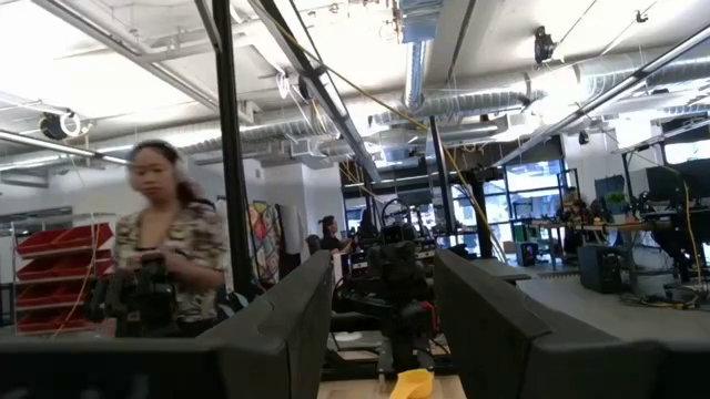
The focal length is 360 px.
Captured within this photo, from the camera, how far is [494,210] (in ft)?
19.153

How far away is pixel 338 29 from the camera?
123.75 inches

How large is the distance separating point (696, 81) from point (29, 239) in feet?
28.280

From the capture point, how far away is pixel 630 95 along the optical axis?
4.508 m

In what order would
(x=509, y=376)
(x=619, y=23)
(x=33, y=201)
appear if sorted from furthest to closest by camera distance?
1. (x=33, y=201)
2. (x=619, y=23)
3. (x=509, y=376)

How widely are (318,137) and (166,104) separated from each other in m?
1.958

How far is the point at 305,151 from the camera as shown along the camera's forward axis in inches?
211.93

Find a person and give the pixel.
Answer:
(171, 265)

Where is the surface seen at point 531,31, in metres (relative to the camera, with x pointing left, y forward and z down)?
(-1.886, 3.678, -1.752)

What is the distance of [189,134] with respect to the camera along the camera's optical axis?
15.057 feet

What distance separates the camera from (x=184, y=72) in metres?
3.577

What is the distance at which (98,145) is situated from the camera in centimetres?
464.6

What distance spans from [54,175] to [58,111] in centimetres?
166.6

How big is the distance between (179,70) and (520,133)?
453.7cm

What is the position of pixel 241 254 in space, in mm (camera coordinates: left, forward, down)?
(251, 829, 125)

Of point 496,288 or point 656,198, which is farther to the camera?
point 656,198

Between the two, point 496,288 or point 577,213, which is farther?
point 577,213

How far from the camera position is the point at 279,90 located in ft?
13.559
